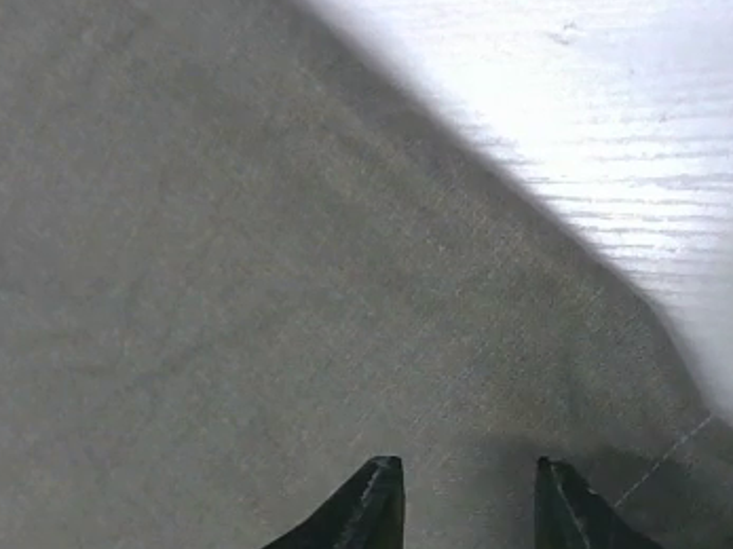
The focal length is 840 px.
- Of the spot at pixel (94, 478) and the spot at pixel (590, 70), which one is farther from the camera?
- the spot at pixel (94, 478)
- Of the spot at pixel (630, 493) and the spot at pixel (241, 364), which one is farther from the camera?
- the spot at pixel (241, 364)
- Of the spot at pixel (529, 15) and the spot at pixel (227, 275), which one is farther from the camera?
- the spot at pixel (227, 275)
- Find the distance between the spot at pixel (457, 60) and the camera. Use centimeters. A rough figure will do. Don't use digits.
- eighteen centimetres
